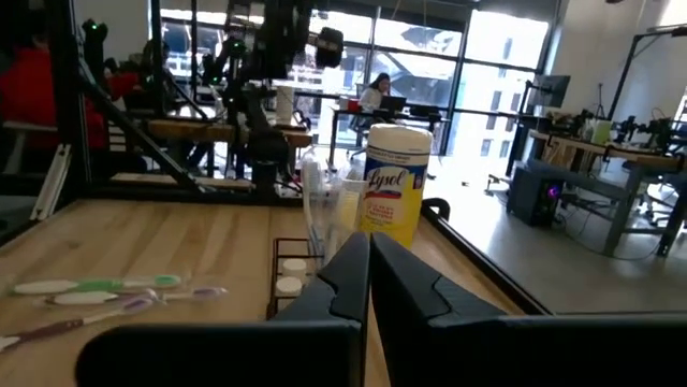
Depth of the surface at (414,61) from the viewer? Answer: 4.67 m
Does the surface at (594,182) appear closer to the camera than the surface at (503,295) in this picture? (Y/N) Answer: N
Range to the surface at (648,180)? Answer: 2.83 m
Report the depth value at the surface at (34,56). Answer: 1.69 m
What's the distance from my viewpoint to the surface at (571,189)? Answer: 3.24 m
